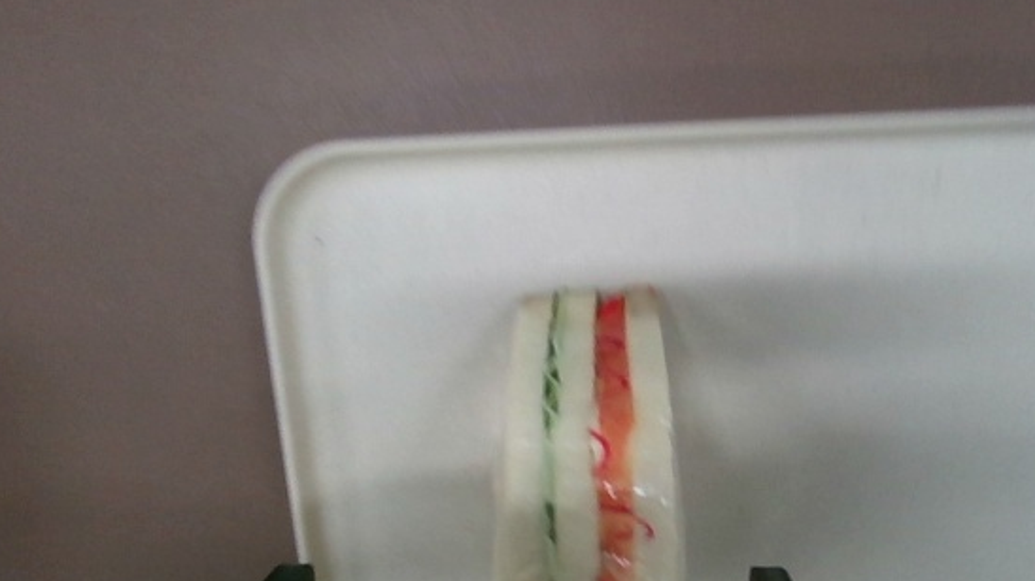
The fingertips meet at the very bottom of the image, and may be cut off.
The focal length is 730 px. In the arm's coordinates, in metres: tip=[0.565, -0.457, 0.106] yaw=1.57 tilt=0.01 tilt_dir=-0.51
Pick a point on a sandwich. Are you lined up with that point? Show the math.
Sandwich: pixel (588, 532)
Where the gripper would land: (546, 517)
Gap right in the picture ≈ 0.011 m
Gap up in the picture ≈ -0.004 m
Picture right, in the arm's axes = (cos(yaw), sin(yaw)) = (cos(1.57), sin(1.57)) = (0.001, 1.000)
Picture up, in the arm's axes = (-sin(yaw), cos(yaw)) = (-1.000, 0.001)
Move = gap right * picture right + gap up * picture up = 0.011 * (0.001, 1.000) + (-0.004) * (-1.000, 0.001) = (0.004, 0.011) m
Goal = tip + move = (0.565, -0.457) + (0.004, 0.011) = (0.569, -0.446) m
Length of the move = sqrt(0.004^2 + 0.011^2) = 0.012 m
Lined up (within 0.02 m)? 0.012 < 0.02, so yes
